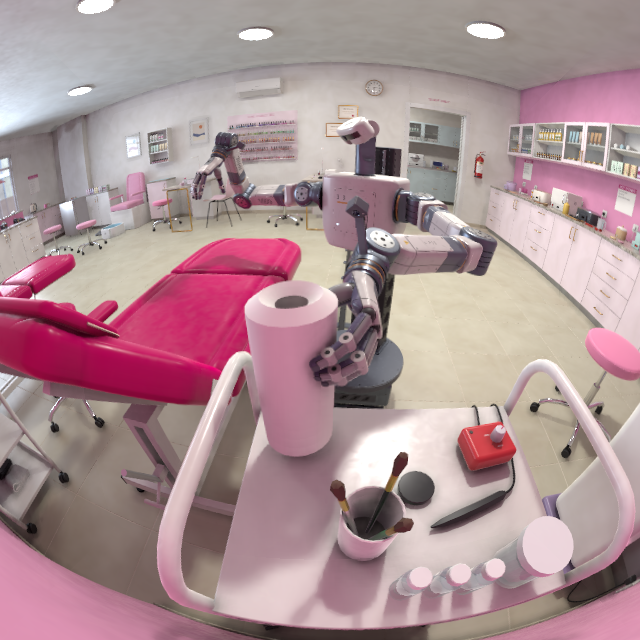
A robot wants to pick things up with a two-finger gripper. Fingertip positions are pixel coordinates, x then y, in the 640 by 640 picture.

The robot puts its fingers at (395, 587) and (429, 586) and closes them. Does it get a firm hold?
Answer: Yes

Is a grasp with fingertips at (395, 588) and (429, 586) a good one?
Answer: Yes

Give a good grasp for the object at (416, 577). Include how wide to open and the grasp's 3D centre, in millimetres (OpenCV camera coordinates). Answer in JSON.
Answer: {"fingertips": [[393, 588], [432, 584]], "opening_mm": 42, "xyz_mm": [97, 277, 221]}

